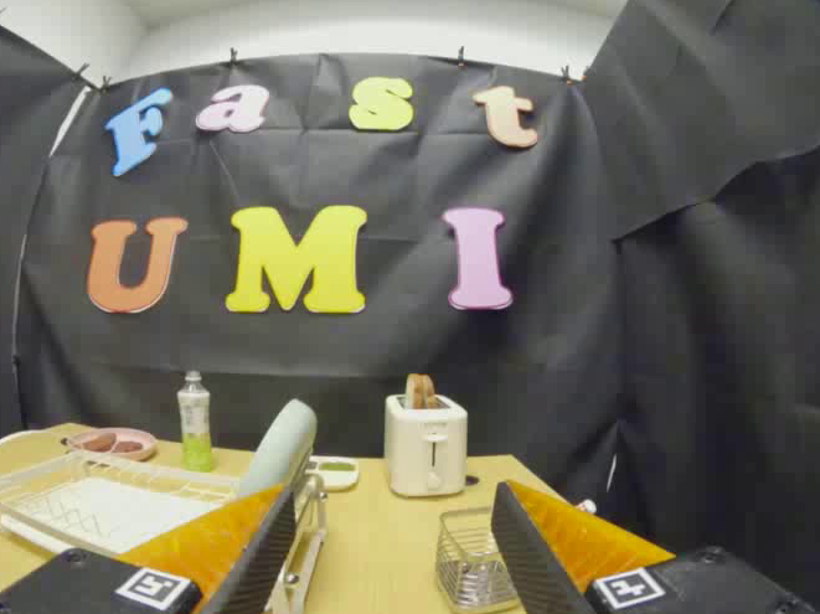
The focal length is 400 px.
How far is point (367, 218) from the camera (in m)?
0.942
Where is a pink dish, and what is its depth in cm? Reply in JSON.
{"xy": [115, 443], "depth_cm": 69.7}
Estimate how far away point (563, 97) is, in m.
0.945
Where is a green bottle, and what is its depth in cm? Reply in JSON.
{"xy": [195, 421], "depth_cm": 65.7}
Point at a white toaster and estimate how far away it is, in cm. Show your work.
Location: (426, 445)
Edges: (385, 445), (465, 445)
Apparent span = 465 − 385 = 80 px
Actual span ≈ 12.9 cm
Depth = focal length × actual span / apparent span = 400 × 12.9 / 80 = 64.5 cm
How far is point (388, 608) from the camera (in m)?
0.286
